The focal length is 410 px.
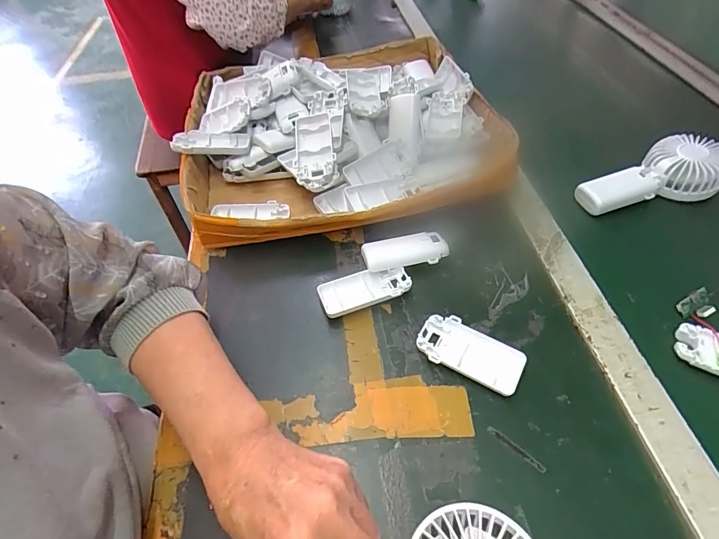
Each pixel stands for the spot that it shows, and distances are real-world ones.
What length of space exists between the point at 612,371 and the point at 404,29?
84.0 cm

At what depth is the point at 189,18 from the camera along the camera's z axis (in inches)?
25.68

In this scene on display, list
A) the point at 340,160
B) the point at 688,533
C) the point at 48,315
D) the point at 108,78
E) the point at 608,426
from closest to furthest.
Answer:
the point at 48,315
the point at 688,533
the point at 608,426
the point at 340,160
the point at 108,78

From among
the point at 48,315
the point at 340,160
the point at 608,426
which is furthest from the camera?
the point at 340,160

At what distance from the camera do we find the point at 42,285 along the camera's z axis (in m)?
0.26

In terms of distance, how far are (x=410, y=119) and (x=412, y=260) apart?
0.21 metres

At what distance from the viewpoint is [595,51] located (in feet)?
4.60

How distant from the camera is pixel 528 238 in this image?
0.47 m

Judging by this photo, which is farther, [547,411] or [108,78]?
[108,78]

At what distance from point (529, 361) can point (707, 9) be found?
1106mm

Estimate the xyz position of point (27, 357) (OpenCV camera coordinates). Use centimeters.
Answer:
(-19.1, 5.1, 23.4)

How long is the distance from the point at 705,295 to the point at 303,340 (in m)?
0.40

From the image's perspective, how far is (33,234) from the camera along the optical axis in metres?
0.26

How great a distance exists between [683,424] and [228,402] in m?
0.36

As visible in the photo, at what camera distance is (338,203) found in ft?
1.71

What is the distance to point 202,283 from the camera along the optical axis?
14.65 inches

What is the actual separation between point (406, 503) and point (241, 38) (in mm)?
680

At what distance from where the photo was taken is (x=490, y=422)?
351mm

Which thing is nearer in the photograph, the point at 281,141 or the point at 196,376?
the point at 196,376

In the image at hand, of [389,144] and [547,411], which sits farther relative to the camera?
[389,144]

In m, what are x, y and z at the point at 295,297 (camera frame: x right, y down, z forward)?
(-0.069, 0.030, 0.441)

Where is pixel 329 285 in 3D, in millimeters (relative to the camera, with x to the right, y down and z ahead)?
(-33, 18, 436)

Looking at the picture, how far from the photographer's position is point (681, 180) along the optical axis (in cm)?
48.7
